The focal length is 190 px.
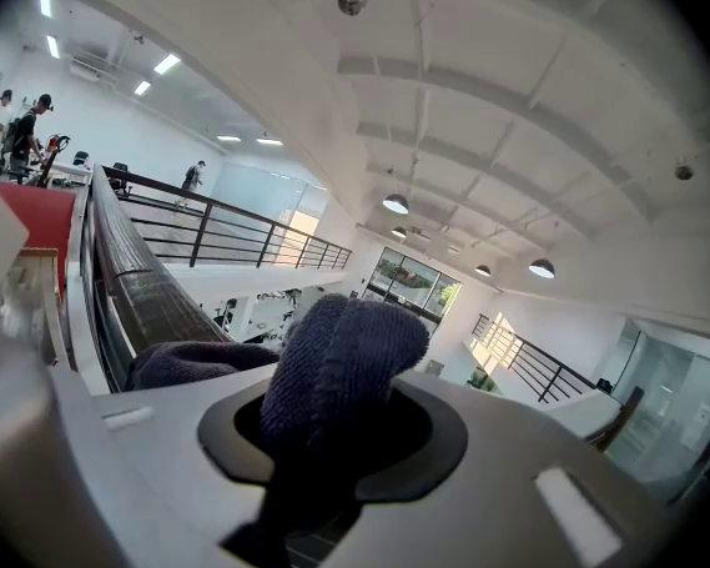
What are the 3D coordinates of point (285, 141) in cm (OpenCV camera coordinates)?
(-95.2, -199.7, 215.2)

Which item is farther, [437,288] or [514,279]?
[437,288]

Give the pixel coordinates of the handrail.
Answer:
[145, 288]

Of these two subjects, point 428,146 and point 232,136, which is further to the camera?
point 232,136

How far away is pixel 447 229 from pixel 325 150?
4.548m

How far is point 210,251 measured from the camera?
202.9 centimetres

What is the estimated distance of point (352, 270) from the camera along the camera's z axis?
7777 mm

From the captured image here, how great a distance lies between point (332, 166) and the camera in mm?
3476

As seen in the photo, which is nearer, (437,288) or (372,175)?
(372,175)

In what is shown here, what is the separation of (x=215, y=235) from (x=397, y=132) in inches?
143.41

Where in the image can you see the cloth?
(341, 341)

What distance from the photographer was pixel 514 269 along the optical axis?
15.995ft

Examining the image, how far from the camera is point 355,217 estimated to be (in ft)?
20.553

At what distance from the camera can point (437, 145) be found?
2886mm

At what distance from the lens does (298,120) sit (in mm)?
2067

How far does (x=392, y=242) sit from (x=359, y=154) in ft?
12.013

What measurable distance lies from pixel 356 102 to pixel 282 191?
3320 mm

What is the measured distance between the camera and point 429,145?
292.7 cm

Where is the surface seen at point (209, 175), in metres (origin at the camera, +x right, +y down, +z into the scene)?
(-5.541, -4.154, 5.406)
